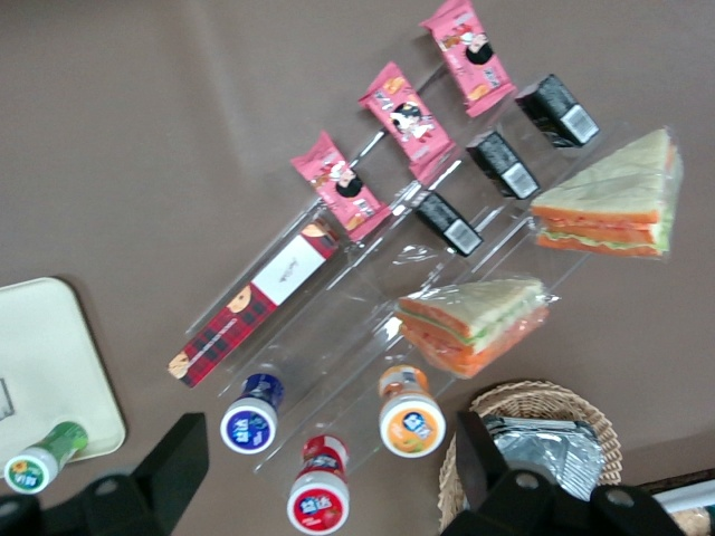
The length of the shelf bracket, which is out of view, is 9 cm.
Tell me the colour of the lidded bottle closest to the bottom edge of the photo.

It is red and white.

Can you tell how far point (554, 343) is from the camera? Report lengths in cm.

60.0

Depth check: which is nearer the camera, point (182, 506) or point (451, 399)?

point (182, 506)

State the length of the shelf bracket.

9 cm

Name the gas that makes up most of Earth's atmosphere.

Nitrogen

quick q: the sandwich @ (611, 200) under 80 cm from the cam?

yes

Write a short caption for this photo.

Snacks and sandwiches on clear trays

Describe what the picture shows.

Black gripper parts reach in from the bottom of a view of a brownish-grey surface, where pink packets, small black boxes, a red checked box, wrapped sandwiches and small bottles sit on and around clear plastic trays, with a woven basket and a pale tray nearby.

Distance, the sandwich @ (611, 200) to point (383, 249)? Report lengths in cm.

28.9

